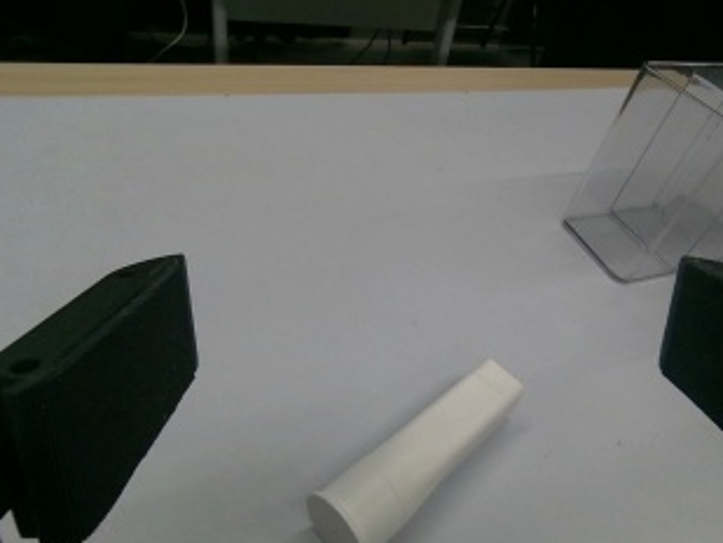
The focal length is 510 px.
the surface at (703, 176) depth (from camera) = 24.0 cm
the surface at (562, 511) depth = 18.0 cm
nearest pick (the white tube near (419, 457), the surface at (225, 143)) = the white tube near (419, 457)
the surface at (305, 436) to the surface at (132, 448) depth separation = 11.6 cm
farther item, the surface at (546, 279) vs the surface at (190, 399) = the surface at (546, 279)
